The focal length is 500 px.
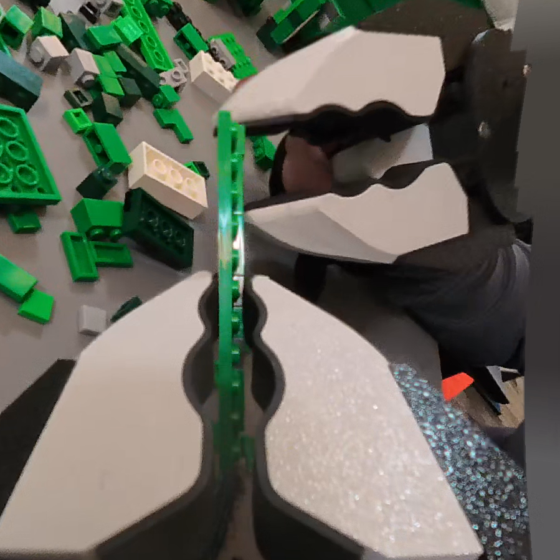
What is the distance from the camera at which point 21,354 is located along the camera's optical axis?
0.124m

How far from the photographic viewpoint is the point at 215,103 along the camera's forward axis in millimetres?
277

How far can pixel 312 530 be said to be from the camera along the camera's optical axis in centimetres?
6.5

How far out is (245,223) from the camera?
0.141 metres

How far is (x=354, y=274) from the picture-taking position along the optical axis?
1.041 ft

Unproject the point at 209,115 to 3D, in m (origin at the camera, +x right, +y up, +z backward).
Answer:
(-0.038, 0.085, -0.267)

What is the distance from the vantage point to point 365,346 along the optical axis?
4.00 inches

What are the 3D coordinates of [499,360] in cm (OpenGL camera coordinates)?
(16.2, -6.3, -39.2)

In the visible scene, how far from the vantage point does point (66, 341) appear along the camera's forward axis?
136 mm

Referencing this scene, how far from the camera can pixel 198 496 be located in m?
0.068

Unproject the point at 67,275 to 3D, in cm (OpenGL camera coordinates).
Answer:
(-6.5, 0.1, -14.8)

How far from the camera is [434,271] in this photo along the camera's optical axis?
324 millimetres
